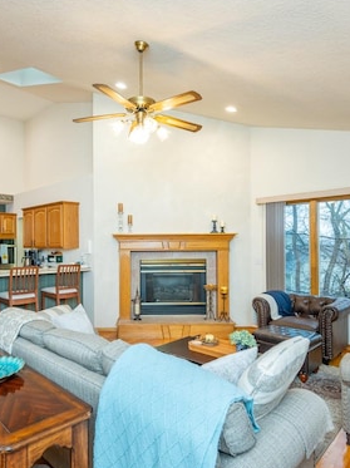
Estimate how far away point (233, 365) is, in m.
1.61
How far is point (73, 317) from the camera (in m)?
2.51
